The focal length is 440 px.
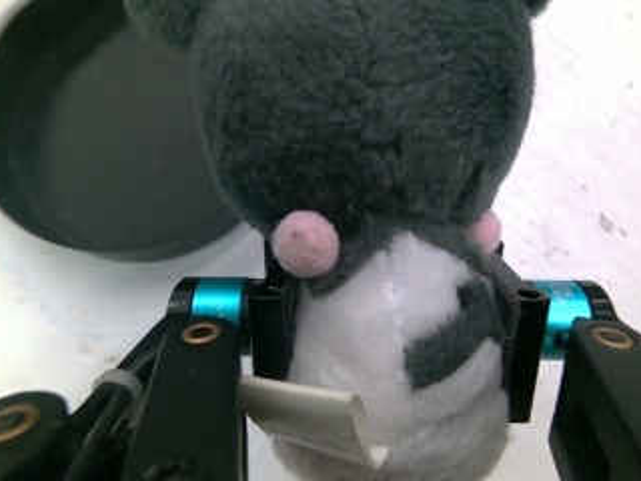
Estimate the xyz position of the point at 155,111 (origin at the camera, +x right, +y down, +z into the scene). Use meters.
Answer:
(-0.089, -0.070, 0.239)

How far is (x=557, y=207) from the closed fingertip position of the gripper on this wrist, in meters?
0.154

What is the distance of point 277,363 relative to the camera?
0.082 meters

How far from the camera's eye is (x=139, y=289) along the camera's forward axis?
0.218 meters

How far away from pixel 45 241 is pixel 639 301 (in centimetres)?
30.0

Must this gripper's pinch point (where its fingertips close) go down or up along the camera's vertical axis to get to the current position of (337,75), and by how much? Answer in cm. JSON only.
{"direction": "up", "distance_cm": 2.9}

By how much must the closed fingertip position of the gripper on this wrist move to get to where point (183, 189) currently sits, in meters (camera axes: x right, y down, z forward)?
(-0.085, -0.034, 0.115)

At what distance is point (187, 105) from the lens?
9.41 inches

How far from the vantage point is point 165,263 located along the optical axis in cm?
22.1

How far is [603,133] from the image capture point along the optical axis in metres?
0.227

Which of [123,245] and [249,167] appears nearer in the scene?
[249,167]

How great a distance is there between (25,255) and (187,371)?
0.207m

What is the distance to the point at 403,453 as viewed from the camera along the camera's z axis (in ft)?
0.222

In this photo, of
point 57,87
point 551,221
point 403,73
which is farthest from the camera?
point 57,87

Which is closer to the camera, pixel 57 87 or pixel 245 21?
pixel 245 21

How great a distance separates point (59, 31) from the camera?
0.239 m

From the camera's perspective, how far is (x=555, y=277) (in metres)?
0.210

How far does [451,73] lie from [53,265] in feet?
0.747

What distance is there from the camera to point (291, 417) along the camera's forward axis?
0.066 metres

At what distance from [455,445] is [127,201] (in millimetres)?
207

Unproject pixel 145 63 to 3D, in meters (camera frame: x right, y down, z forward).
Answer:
(-0.098, -0.099, 0.246)

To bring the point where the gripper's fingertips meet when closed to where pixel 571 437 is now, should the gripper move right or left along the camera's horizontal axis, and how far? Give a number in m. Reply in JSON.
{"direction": "right", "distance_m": 0.028}

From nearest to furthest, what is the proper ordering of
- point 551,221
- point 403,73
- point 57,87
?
point 403,73
point 551,221
point 57,87

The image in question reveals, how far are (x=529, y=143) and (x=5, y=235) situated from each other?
10.95 inches

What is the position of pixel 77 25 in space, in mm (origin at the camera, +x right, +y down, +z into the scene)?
(-134, -119, 244)

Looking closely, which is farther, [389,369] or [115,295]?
[115,295]

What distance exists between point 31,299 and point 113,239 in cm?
4.9
